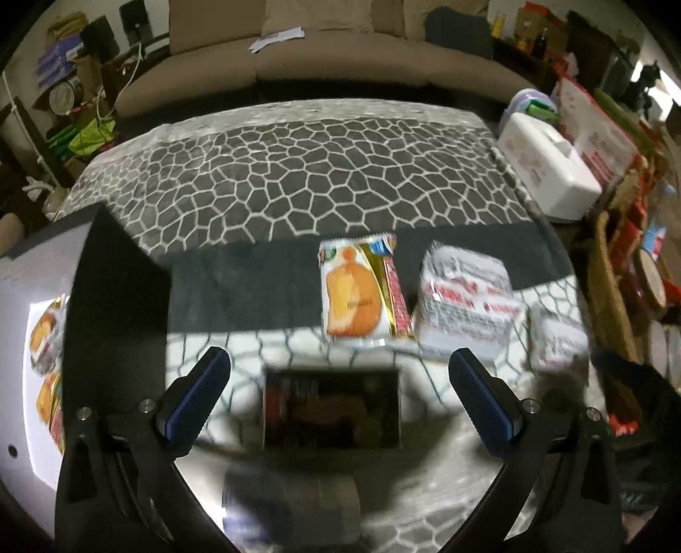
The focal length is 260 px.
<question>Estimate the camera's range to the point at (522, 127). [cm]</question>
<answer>27.5</answer>
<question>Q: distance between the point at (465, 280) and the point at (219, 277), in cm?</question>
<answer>21.6</answer>
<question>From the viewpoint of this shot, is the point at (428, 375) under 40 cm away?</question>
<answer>yep</answer>
